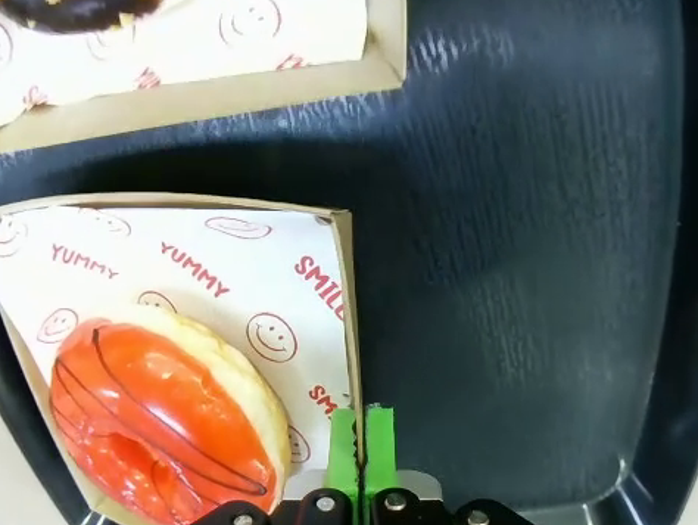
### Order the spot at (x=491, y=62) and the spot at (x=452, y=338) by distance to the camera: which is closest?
The spot at (x=491, y=62)

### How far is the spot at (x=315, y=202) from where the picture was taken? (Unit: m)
About 0.164 m

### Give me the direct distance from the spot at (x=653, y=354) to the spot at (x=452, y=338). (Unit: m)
About 0.078 m

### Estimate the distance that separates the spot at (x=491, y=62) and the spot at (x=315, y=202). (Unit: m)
About 0.067 m

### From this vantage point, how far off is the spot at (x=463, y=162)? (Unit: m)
About 0.154 m

